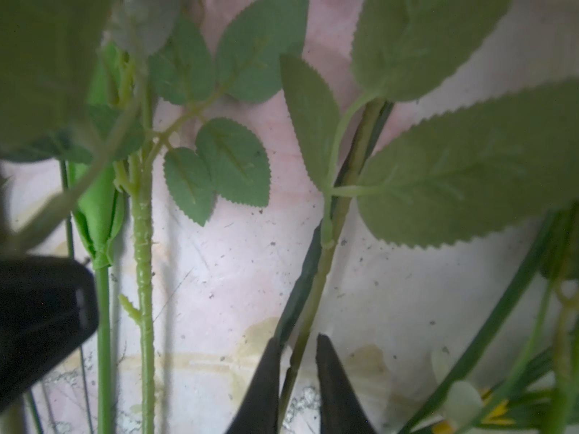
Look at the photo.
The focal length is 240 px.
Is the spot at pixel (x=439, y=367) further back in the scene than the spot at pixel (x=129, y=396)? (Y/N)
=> N.
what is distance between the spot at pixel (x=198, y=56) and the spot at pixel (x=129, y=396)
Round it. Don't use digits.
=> Fifteen centimetres.
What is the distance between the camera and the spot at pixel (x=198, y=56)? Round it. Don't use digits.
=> Eleven centimetres.
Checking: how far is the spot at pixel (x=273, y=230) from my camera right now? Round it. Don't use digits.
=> Eleven centimetres.
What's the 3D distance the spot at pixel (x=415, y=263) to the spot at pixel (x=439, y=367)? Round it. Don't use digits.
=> Four centimetres.
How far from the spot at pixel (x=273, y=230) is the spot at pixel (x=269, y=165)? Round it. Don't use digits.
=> Three centimetres.
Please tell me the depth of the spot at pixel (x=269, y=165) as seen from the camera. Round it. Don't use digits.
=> Eleven centimetres.
